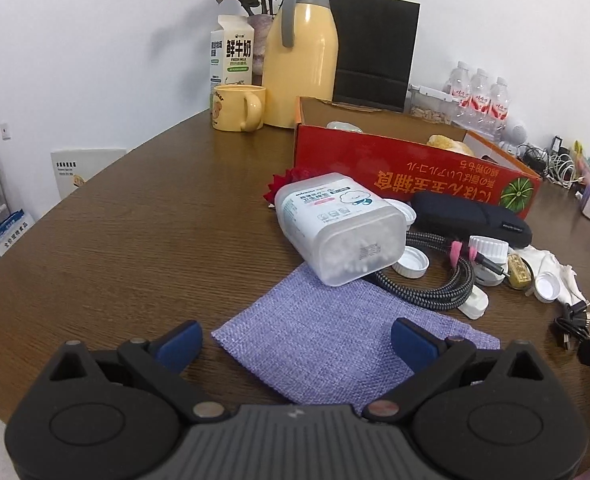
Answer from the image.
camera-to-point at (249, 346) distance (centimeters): 14.7
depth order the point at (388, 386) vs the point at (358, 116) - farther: point at (358, 116)
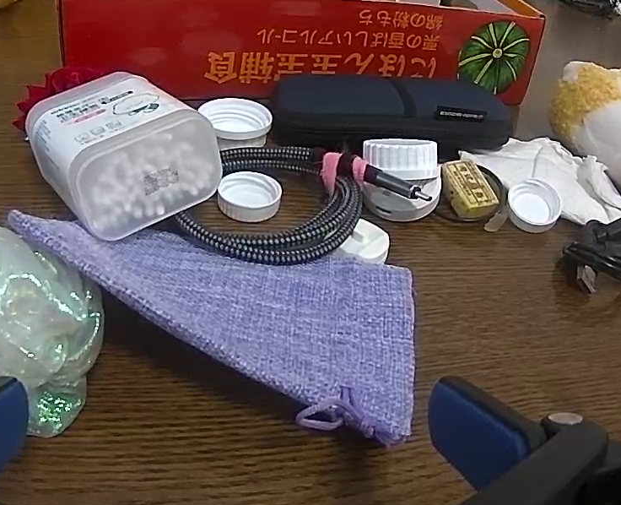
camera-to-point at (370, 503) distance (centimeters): 18.7
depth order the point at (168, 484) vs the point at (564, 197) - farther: point at (564, 197)
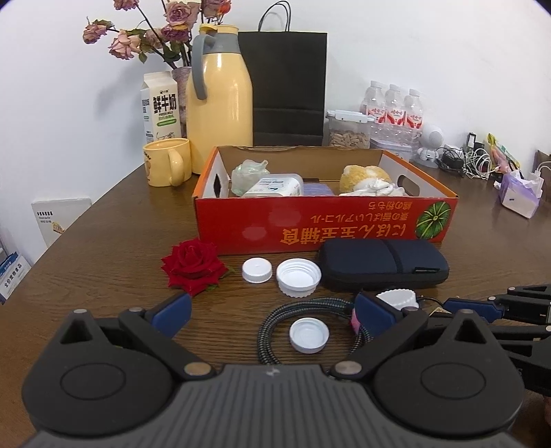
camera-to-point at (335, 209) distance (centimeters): 25.9
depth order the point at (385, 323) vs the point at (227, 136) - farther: point at (227, 136)
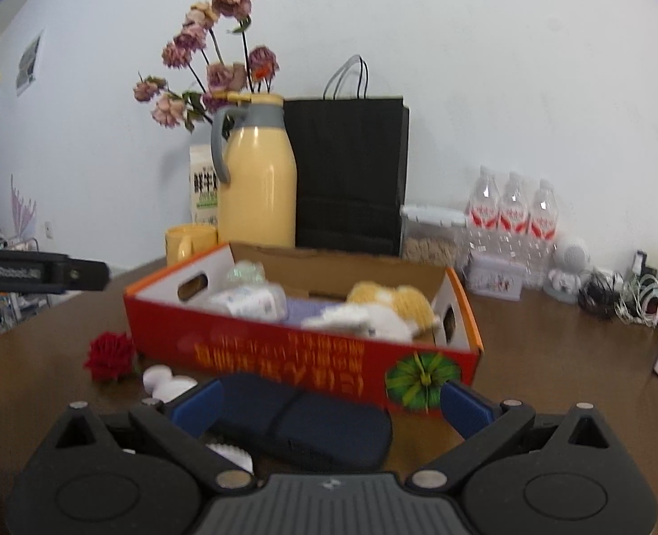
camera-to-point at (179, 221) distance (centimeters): 90.0
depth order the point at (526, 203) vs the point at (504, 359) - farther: point at (526, 203)
